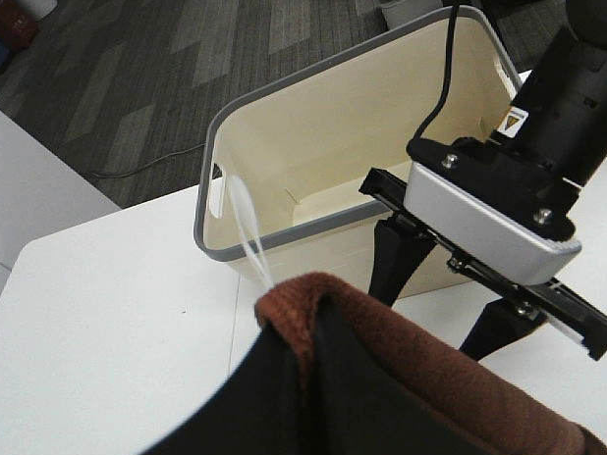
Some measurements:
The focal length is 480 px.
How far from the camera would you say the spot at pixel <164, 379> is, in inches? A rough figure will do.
That's 28 inches.
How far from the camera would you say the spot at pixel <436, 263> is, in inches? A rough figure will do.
That's 21 inches.
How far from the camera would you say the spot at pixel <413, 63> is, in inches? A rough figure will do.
That's 24 inches.
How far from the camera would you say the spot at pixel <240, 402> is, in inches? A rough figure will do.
That's 3 inches.
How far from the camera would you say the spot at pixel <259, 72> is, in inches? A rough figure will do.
That's 97 inches.
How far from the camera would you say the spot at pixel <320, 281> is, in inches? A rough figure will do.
That's 5 inches.
